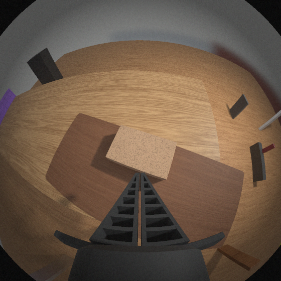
What depth would a depth sensor at the camera report for the box at (x=142, y=152)?
Answer:
Approximately 24.3 centimeters.
Find the depth of the surface at (x=203, y=221).
Answer:
Roughly 20.0 centimeters.
what depth is the surface at (x=231, y=156) at
Answer:
It's roughly 115.1 centimeters from the lens.
Which one's nearer, the surface at (x=172, y=65) or the surface at (x=137, y=141)?
Answer:
The nearer one is the surface at (x=137, y=141).
What's the z-distance of the surface at (x=111, y=178) from the camera?
Answer:
It's 25.8 centimeters away.
Measure how much further back the surface at (x=28, y=188) is relative to the surface at (x=207, y=105).
Answer:
By about 66.1 centimeters.
Give me the direct distance from the surface at (x=207, y=105) to the box at (x=142, y=152).
Answer:
That's roughly 31.7 centimeters.
